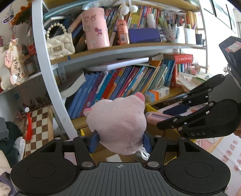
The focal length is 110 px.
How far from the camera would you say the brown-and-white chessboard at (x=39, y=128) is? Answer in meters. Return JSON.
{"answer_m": 0.353}
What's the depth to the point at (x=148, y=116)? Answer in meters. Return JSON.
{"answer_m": 0.219}
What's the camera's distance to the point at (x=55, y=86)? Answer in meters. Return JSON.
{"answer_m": 0.353}
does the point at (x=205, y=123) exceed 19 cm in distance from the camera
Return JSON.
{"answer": false}
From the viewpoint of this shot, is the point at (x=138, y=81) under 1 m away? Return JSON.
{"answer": true}
